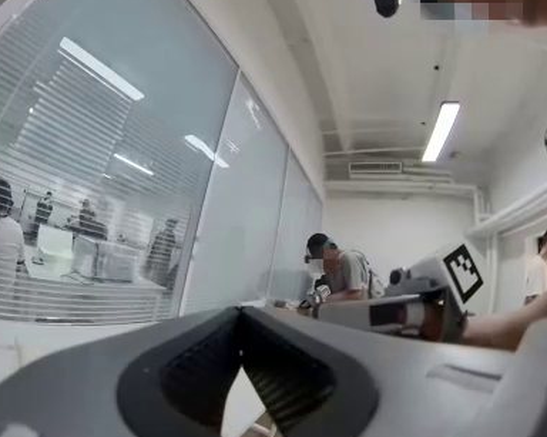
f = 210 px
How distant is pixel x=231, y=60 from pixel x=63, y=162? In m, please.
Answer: ~1.196 meters
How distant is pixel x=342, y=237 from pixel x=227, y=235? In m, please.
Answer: ~3.138 meters
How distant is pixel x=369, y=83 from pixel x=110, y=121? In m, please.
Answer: ~2.893 meters
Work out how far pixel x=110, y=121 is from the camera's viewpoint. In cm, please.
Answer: ~58.0 centimeters
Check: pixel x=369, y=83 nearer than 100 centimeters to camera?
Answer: No
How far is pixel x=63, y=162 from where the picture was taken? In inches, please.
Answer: ~18.0 inches
